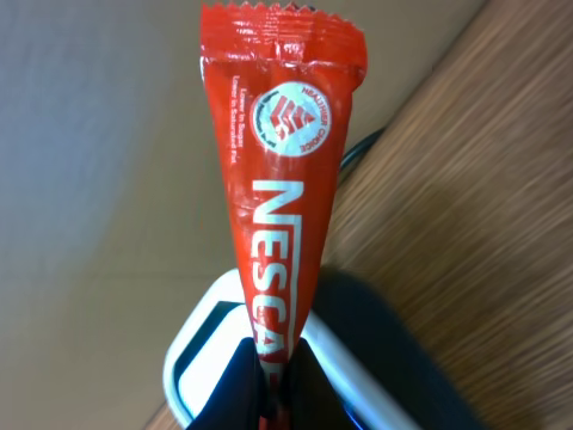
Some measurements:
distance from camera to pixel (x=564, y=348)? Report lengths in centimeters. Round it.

15

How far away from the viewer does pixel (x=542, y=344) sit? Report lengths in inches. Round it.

6

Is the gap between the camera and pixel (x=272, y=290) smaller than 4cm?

No

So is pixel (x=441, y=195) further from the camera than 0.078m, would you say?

Yes

